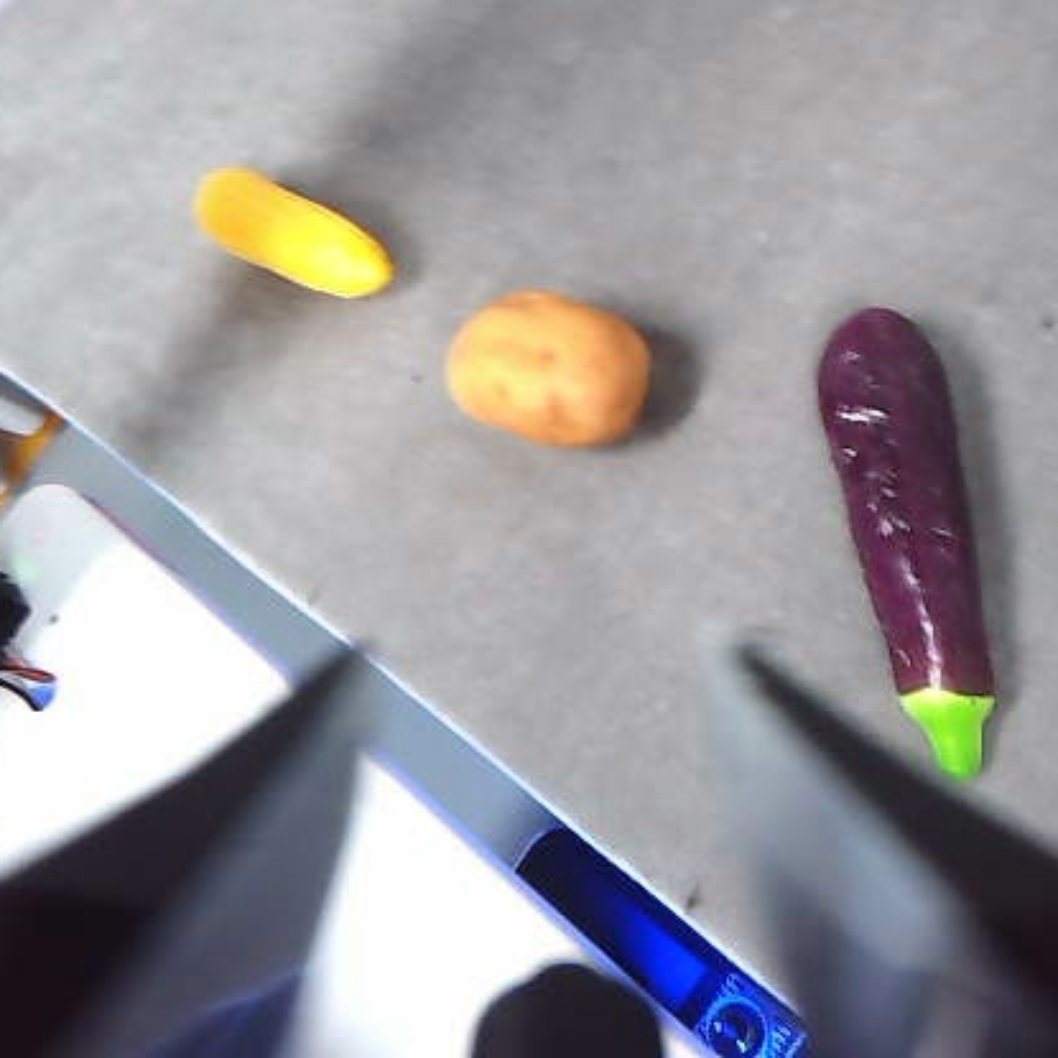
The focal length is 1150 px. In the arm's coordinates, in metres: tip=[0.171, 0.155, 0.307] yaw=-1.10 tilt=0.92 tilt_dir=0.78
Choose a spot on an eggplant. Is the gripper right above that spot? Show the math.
Eggplant: at (880, 381)
Going straight down, the gripper lands at: (881, 925)
Offset right in the image ≈ 0.028 m
Offset up in the image ≈ 0.174 m
Image right, in the arm's axes = (cos(yaw), sin(yaw)) = (cos(-1.10), sin(-1.10)) = (0.454, -0.891)
Image up, in the arm's axes = (-sin(yaw), cos(yaw)) = (0.891, 0.454)
Move = offset right × image right + offset up × image up = 0.028 × (0.454, -0.891) + 0.174 × (0.891, 0.454) = (0.168, 0.054) m
Target = tip + move = (0.171, 0.155) + (0.168, 0.054) = (0.339, 0.209) m
Distance to move = √(0.168² + 0.054²) = 0.176 m
Lined up (within 0.02 m)? 0.176 ≥ 0.02, so no
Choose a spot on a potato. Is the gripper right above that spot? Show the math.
Potato: at (546, 368)
Going straight down, the gripper lands at: (881, 925)
Offset right in the image ≈ -0.097 m
Offset up in the image ≈ 0.202 m
Image right, in the arm's axes = (cos(yaw), sin(yaw)) = (cos(-1.10), sin(-1.10)) = (0.454, -0.891)
Image up, in the arm's axes = (-sin(yaw), cos(yaw)) = (0.891, 0.454)
Move = offset right × image right + offset up × image up = -0.097 × (0.454, -0.891) + 0.202 × (0.891, 0.454) = (0.136, 0.178) m
Target = tip + move = (0.171, 0.155) + (0.136, 0.178) = (0.307, 0.333) m
Distance to move = √(0.136² + 0.178²) = 0.224 m
Lined up (within 0.02 m)? 0.224 ≥ 0.02, so no
